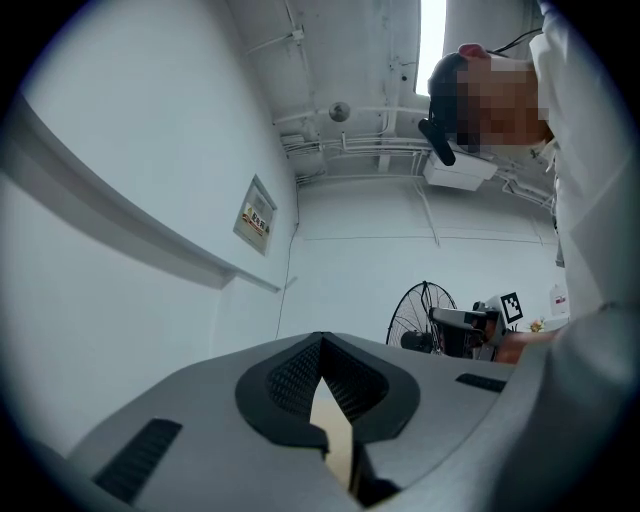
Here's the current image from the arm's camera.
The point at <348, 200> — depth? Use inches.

78.1in

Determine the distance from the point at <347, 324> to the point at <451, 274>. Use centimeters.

131.8cm

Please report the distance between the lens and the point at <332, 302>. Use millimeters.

1536mm

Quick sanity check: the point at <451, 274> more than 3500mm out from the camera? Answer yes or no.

No

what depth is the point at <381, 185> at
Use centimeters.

199.0cm

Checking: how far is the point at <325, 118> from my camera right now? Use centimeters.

132.1cm

